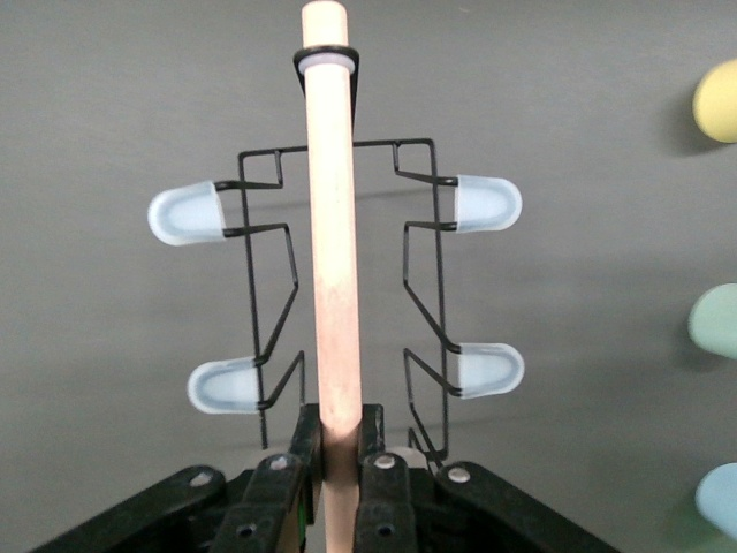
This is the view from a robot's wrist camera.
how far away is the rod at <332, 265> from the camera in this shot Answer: Around 13.4 cm.
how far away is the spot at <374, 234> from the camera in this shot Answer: Around 44.0 cm.
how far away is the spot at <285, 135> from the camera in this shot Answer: Around 42.4 cm.
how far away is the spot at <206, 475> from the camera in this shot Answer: Around 11.2 cm.
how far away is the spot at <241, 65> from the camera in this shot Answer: Around 41.3 cm.
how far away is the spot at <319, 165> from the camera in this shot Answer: Around 13.2 cm.
